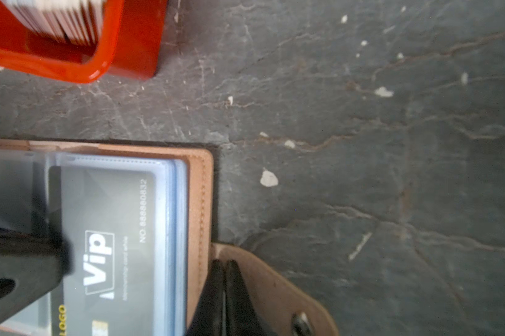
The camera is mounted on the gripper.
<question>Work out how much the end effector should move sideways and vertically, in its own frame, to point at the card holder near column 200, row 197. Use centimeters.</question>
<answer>left: 1.0 cm, up: 2.9 cm</answer>
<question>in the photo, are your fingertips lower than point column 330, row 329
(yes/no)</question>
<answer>no</answer>
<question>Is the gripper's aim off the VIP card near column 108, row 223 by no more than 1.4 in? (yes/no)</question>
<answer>no</answer>
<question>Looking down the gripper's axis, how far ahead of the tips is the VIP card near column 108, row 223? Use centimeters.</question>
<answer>1.1 cm</answer>
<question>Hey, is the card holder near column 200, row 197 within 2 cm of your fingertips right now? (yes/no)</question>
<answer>no</answer>
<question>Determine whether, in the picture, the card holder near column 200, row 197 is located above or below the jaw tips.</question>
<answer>above</answer>
